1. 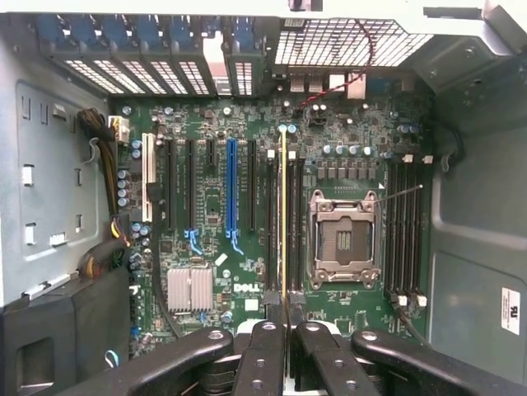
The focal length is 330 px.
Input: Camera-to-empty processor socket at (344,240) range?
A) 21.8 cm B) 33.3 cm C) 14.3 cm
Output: B)
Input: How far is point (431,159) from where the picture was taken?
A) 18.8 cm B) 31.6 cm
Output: B)
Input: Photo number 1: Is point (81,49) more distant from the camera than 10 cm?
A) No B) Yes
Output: B)
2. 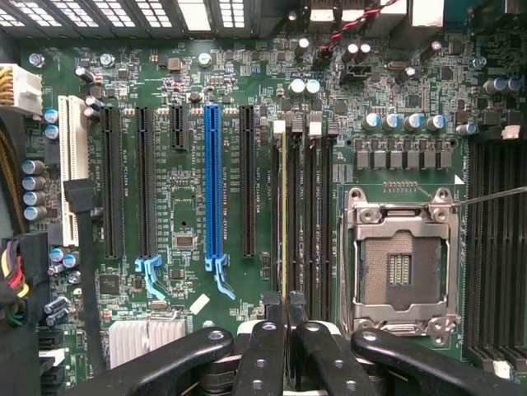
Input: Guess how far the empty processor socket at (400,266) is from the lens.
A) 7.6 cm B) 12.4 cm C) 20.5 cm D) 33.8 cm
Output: C)
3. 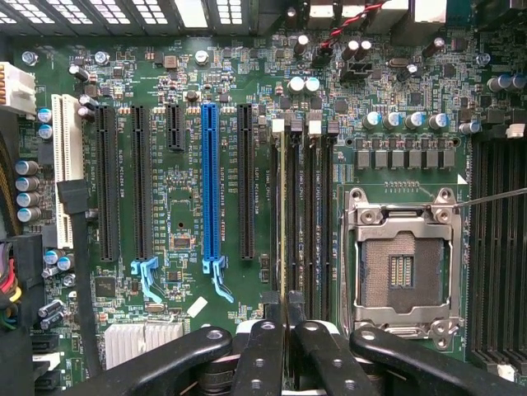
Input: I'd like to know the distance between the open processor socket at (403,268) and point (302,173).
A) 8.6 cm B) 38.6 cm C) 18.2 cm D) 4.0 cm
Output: A)
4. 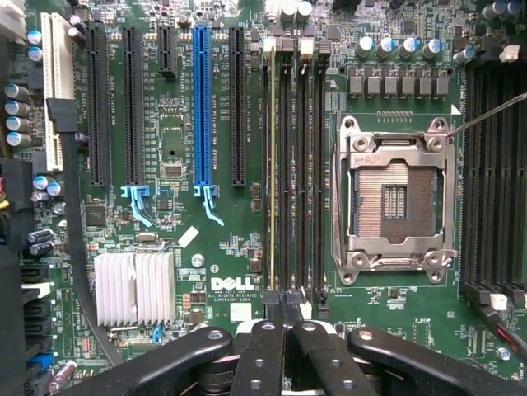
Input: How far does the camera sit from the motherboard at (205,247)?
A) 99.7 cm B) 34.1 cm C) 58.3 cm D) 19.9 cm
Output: D)
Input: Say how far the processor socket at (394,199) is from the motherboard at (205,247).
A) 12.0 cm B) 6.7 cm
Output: A)
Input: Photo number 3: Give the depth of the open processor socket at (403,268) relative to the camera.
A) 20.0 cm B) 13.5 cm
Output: A)
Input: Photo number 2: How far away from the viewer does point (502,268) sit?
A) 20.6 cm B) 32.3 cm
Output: A)
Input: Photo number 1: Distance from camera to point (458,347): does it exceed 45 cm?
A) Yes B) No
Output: B)
